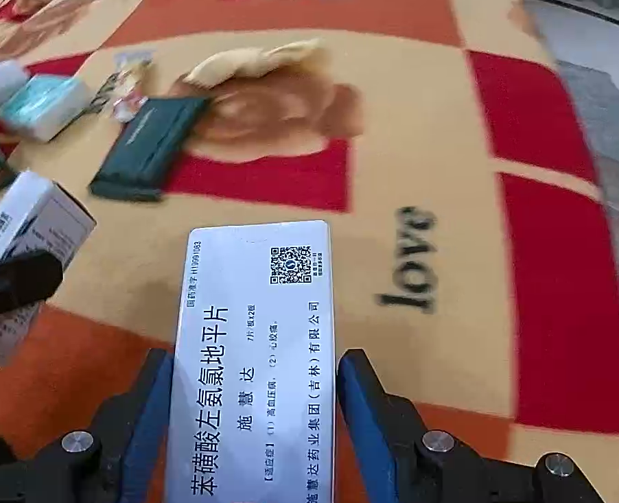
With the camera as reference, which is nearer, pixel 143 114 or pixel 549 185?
pixel 549 185

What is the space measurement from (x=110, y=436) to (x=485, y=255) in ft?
0.564

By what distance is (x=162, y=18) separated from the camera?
361 mm

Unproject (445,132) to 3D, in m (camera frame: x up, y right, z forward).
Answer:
(0.069, 0.081, 0.235)

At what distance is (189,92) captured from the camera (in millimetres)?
277

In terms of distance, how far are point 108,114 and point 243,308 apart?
0.238 m

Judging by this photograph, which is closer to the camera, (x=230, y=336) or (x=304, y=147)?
(x=230, y=336)

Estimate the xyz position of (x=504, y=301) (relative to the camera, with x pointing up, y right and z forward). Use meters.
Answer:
(-0.022, 0.087, 0.174)

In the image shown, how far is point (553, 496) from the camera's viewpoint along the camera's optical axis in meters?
0.059

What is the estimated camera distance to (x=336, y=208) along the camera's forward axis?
0.684 feet

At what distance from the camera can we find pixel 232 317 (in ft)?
0.369

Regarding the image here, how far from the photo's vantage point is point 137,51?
1.070 feet

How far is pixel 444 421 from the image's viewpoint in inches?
5.86

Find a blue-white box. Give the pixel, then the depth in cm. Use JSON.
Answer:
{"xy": [252, 404], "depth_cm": 10.0}

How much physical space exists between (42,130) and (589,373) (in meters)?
0.361

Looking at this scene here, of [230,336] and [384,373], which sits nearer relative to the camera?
[230,336]

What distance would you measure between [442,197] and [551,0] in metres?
1.964

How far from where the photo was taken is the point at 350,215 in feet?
0.676
